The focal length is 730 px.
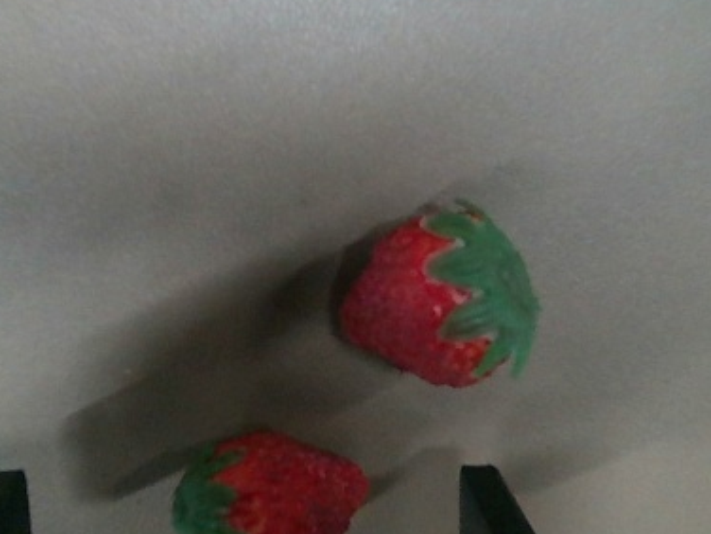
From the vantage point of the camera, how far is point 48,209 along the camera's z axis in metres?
0.136

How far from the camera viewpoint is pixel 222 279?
144 millimetres

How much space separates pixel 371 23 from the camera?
0.133 meters

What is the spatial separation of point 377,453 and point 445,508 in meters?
0.020

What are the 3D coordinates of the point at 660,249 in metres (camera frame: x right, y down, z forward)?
(0.061, -0.004, 0.151)

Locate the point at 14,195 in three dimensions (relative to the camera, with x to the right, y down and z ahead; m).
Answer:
(-0.066, -0.014, 0.135)

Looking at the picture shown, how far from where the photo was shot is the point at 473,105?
0.456ft

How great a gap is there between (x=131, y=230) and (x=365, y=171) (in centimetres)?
4.7

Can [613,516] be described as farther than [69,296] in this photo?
Yes

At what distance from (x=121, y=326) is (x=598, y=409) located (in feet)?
0.329

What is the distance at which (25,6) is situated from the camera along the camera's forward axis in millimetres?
125

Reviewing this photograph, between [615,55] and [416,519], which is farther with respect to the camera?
[416,519]

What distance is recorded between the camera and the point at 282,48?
13.2 cm

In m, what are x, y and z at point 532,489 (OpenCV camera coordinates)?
(0.038, 0.047, 0.164)

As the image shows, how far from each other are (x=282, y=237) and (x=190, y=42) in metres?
0.041

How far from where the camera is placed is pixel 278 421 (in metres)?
0.154

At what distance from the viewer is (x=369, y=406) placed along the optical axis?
6.10 inches

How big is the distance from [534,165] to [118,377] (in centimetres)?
9.3

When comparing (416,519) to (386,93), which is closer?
(386,93)

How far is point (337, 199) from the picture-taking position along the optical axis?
142 mm

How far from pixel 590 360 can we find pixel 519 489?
32mm
